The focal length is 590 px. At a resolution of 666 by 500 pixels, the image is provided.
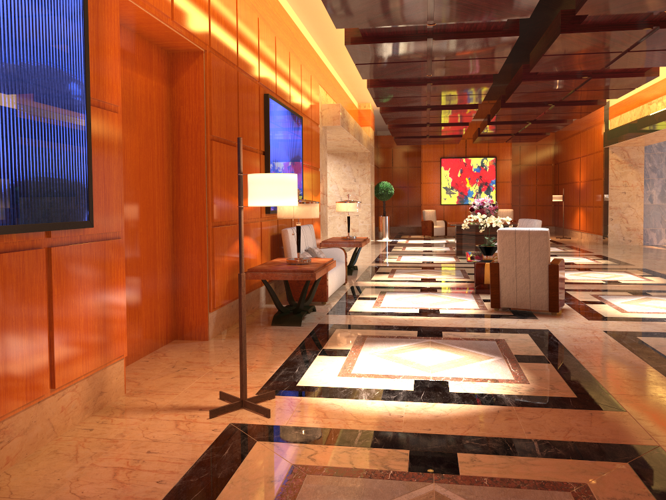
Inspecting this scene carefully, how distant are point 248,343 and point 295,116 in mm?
4242

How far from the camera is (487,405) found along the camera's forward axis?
12.1ft

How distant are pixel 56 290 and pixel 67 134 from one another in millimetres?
830

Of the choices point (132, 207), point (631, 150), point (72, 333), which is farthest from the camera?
point (631, 150)

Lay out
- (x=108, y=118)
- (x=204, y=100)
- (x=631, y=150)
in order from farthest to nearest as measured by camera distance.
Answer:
1. (x=631, y=150)
2. (x=204, y=100)
3. (x=108, y=118)

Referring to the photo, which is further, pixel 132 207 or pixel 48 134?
pixel 132 207

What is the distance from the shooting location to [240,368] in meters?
3.65

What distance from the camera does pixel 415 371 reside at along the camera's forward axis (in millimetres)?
4422

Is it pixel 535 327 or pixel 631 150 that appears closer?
pixel 535 327

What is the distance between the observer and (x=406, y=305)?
7194 millimetres

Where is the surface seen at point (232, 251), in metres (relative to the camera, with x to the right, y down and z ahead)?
(-1.02, 0.02, 5.97)

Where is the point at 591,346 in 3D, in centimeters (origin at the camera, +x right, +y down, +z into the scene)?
(223, 83, 514)

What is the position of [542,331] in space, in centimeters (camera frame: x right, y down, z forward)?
(203, 78, 575)

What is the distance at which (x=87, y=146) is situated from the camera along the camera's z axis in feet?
10.8

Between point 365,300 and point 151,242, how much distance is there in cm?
333

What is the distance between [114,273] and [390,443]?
1.98 m

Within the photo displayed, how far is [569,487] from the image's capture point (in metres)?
2.65

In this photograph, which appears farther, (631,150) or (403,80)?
(631,150)

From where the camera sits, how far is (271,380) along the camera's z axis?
13.9 feet

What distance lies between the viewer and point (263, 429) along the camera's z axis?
3.32 metres

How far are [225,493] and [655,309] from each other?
233 inches

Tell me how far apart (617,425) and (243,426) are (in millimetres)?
2102

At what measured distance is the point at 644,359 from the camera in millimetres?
4702
